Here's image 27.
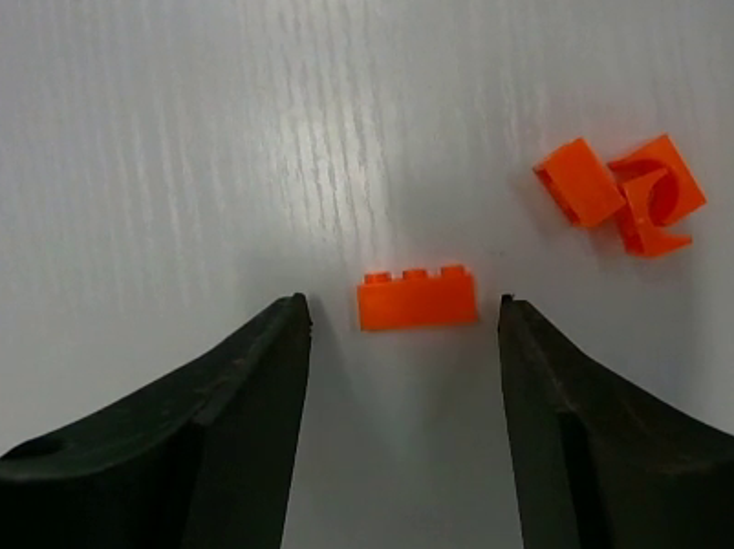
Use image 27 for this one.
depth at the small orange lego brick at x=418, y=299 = 5.9 in
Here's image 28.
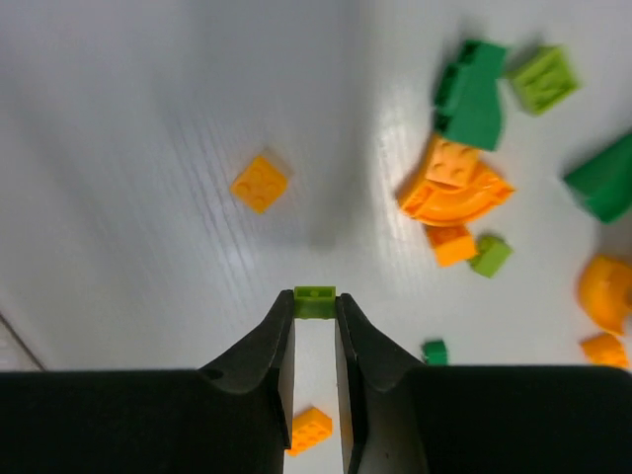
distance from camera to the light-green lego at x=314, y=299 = 5.5 in
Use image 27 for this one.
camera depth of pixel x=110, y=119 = 6.1 in
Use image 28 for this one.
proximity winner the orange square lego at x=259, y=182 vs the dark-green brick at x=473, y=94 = the dark-green brick
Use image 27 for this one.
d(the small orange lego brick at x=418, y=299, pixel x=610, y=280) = 1.6 in
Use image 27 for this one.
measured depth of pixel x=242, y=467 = 4.1 in
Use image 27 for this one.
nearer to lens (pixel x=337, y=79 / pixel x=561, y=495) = pixel x=561, y=495
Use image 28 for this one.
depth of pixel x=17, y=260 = 6.9 in
